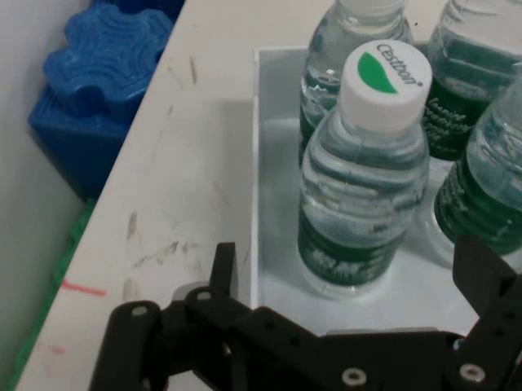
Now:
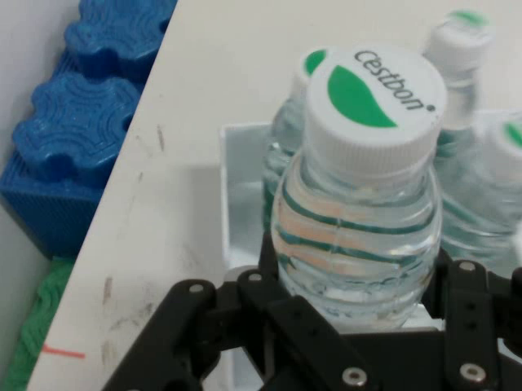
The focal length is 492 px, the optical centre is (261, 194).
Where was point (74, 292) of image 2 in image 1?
[97, 227]
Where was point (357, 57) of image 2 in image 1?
moved
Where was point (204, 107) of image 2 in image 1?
[241, 39]
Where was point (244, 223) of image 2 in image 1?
[278, 163]
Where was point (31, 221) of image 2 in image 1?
[64, 159]
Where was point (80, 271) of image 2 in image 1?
[104, 205]
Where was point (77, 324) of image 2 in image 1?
[99, 259]
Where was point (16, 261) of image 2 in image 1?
[50, 200]
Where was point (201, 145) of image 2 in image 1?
[237, 79]
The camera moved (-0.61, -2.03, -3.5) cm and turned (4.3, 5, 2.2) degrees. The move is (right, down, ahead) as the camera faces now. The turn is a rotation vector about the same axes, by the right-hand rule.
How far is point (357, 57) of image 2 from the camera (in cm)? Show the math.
Same point in image 1: it moved, so can't triangulate
Depth ~ 13.4 cm
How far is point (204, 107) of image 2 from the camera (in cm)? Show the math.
Same point in image 1: (241, 39)
Lens distortion: small
Corrected for the turn = (241, 39) rotated by (-4.3, -5, -2.2) degrees = (193, 79)
Shift in y = 79 - 107 = -28 px
Pixels from centre = 79 - 194 = -115 px
Depth = (focal length * move down - pixels from centre * move ahead) / shift = (492 * (-2.03) - (-115) * (-3.5)) / (-28) = (-998.76 - 402.5) / (-28) = -1401.26 / (-28) = 50.0 cm
